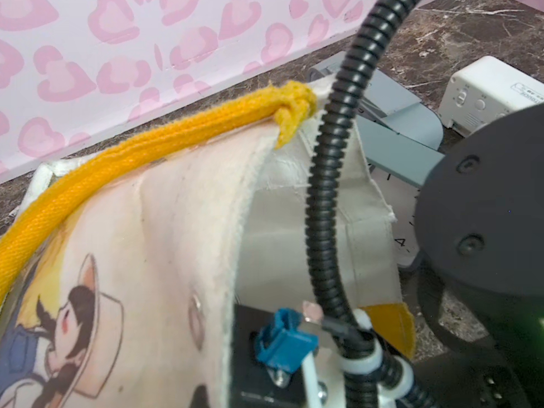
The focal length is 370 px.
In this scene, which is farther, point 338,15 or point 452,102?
point 338,15

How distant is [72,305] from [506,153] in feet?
0.493

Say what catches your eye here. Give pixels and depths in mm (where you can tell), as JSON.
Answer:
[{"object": "yellow handle", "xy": [99, 165], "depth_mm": 153}, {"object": "canvas bag", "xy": [145, 264]}]

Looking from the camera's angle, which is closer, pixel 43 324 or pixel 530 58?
pixel 43 324

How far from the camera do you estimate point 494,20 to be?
626mm

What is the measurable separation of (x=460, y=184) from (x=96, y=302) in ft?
0.402

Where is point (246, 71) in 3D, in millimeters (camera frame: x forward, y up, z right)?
(588, 197, -45)

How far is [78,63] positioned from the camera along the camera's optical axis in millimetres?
442

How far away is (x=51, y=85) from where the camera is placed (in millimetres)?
440

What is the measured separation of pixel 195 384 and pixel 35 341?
0.317ft

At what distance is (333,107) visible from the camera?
0.098 m

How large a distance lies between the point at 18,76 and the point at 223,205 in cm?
45.7

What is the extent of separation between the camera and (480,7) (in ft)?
2.139

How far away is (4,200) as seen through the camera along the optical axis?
1.393ft

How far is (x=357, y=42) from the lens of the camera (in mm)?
96

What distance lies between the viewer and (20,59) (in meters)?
0.402

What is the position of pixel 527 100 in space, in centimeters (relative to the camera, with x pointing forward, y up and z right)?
(40.8, 9.7, 24.7)

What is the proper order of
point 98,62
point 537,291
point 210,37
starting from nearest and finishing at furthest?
point 537,291, point 98,62, point 210,37
